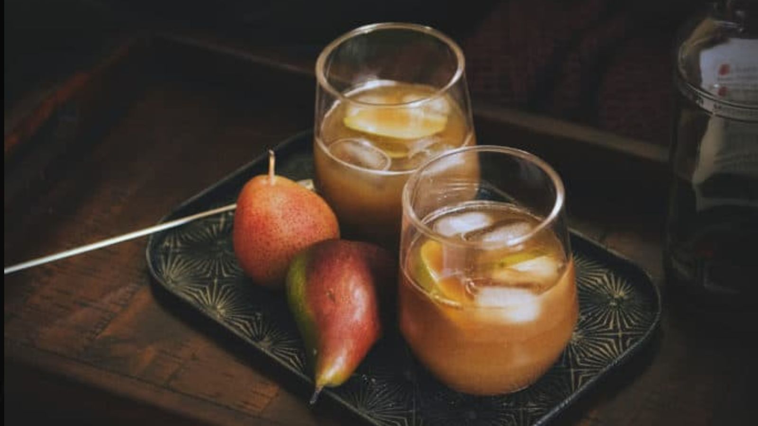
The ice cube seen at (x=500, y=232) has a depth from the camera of 750 mm.
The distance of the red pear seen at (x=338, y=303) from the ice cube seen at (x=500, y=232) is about 85 mm.
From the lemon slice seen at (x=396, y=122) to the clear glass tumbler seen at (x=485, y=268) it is 123 mm.
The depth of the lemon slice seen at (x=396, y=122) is 813 mm.
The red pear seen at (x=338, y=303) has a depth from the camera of 761 mm.
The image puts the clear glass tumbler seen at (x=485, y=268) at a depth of 721 mm.
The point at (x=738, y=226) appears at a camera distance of 820 mm.
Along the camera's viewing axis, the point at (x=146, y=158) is 964 mm out.
